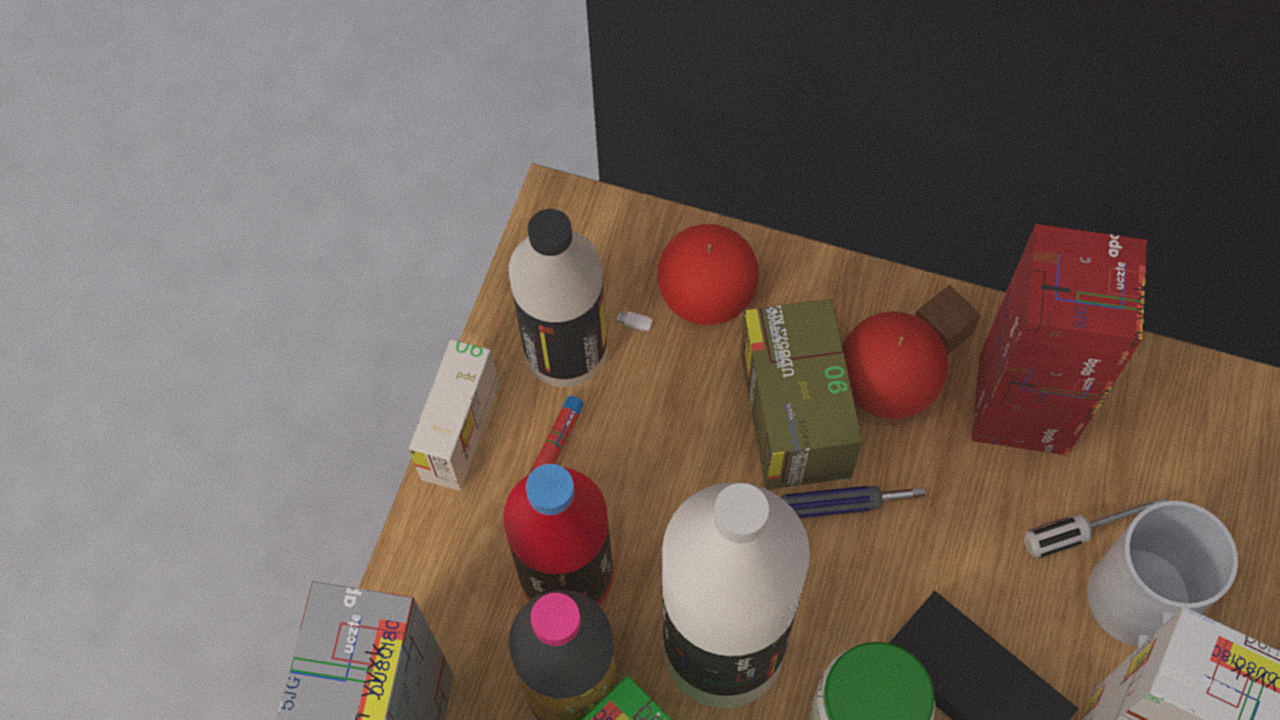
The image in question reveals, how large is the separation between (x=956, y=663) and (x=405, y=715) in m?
0.392

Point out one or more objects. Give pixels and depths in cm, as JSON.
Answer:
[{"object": "bottle", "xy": [559, 533], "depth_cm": 104.4}, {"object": "mug", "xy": [1167, 564], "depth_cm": 118.8}]

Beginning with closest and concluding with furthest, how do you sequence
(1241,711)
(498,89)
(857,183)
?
(1241,711) < (857,183) < (498,89)

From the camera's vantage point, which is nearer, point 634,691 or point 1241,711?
point 1241,711

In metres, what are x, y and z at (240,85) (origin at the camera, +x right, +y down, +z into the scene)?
(-0.535, -0.368, 2.148)

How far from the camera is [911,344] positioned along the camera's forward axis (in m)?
1.186

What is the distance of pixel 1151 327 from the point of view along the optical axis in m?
1.604

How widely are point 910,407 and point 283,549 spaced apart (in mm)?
942

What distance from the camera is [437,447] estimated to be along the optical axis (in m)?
1.166

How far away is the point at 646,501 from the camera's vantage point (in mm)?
1218

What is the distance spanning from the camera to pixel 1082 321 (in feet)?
3.413

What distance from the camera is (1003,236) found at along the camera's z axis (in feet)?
5.054

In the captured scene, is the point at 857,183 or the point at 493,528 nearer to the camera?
the point at 493,528

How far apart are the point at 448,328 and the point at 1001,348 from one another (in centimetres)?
98.6

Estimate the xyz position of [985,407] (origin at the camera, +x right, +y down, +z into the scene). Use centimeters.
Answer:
(25.4, 3.5, 118.1)

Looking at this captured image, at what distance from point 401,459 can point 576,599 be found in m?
0.923

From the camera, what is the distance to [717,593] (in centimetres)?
92.8

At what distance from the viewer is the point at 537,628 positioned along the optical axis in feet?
3.231
